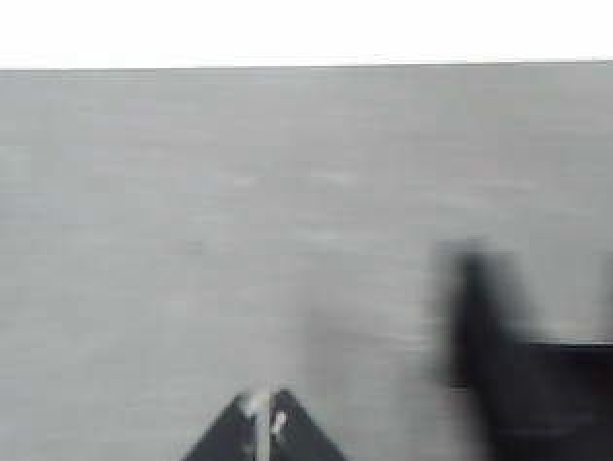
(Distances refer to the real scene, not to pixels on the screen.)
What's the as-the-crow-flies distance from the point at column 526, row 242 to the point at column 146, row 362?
23.8 centimetres

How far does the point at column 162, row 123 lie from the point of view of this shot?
66.2 centimetres

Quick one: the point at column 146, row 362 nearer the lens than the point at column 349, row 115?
Yes

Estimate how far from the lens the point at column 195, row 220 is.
54.9 centimetres

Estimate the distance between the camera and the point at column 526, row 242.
53.4 centimetres

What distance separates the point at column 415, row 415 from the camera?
40.9 centimetres

